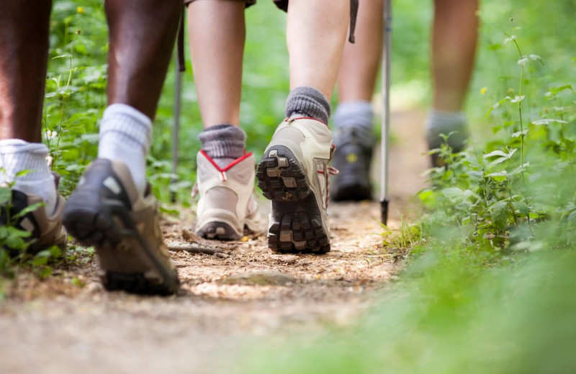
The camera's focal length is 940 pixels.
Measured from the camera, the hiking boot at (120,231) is 3.9 ft away.
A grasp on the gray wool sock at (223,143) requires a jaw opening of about 0.3 ft.
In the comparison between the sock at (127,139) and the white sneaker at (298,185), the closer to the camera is the sock.
